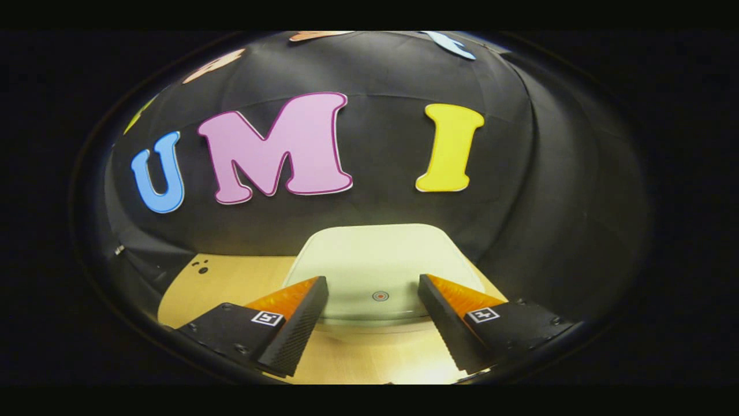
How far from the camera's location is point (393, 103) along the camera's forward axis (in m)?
0.284

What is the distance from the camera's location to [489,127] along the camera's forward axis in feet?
1.067

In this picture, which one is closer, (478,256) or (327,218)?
(327,218)

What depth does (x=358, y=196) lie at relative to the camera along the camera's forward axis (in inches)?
17.31

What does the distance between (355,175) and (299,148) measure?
0.152 m

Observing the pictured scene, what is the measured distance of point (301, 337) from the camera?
7.1 centimetres

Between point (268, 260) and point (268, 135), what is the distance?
20.71 inches

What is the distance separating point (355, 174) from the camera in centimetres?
39.6

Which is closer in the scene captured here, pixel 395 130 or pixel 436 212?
pixel 395 130

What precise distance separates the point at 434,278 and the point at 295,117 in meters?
0.395

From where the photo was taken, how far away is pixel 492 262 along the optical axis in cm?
72.3

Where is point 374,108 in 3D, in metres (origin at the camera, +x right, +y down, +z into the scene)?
(0.010, -0.272, 0.290)

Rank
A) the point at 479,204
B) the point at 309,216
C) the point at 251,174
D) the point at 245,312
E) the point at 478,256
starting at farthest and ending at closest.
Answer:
the point at 478,256, the point at 479,204, the point at 309,216, the point at 251,174, the point at 245,312

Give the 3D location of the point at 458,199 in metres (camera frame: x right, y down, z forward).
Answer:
(0.279, -0.080, 0.498)

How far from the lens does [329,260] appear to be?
20.8 cm

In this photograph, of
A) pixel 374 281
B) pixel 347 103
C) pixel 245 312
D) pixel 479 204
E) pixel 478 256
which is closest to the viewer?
pixel 245 312

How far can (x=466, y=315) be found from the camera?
6.9cm

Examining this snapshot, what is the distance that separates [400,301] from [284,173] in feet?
1.237

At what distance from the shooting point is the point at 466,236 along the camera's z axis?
2.095 ft

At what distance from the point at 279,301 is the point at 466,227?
669 mm

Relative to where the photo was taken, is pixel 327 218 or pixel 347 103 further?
pixel 327 218

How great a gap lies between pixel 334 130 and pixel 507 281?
3.303ft

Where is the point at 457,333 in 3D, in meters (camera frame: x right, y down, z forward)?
(0.046, 0.066, 0.062)
